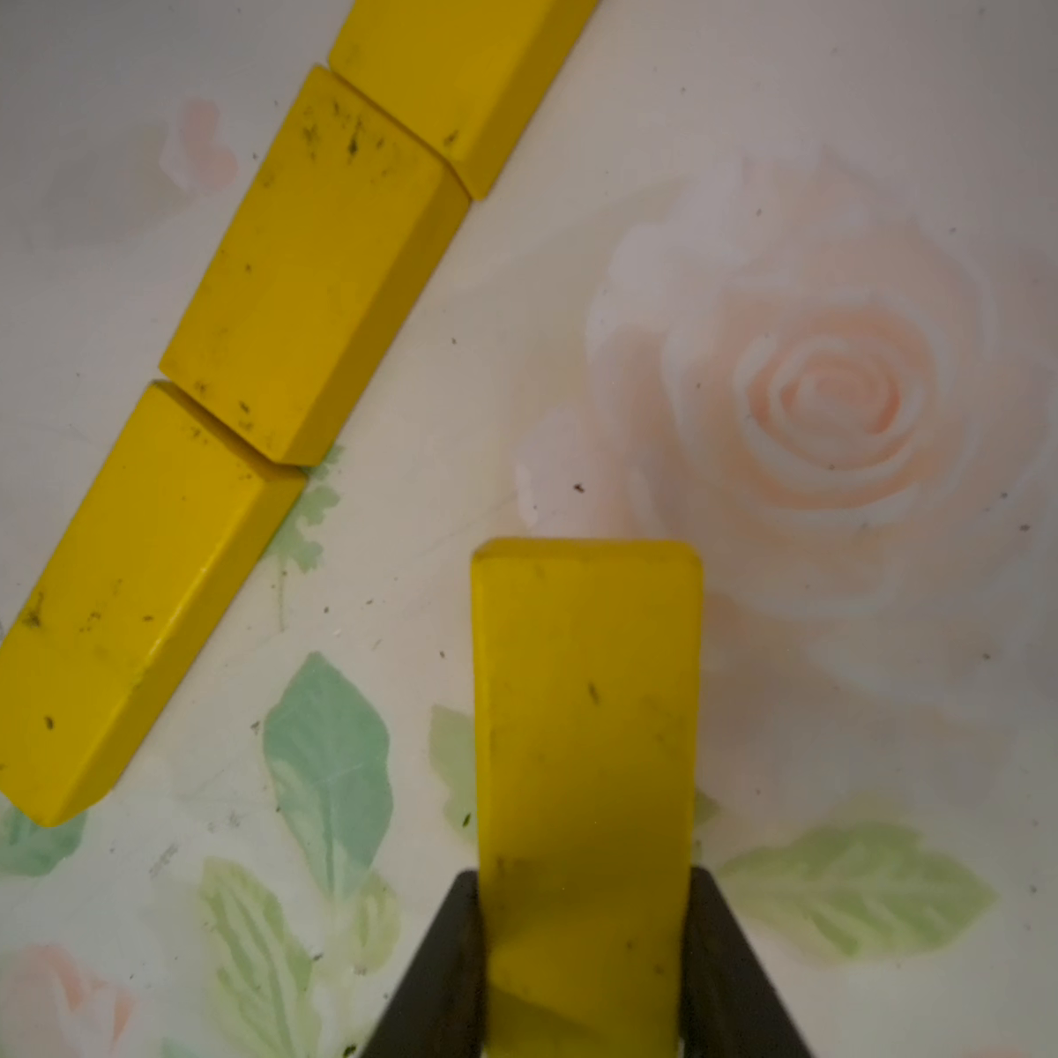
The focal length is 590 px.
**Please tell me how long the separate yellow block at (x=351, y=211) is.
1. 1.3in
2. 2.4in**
2.

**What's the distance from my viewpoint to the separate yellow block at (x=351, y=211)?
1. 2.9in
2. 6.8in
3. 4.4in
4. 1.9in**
3.

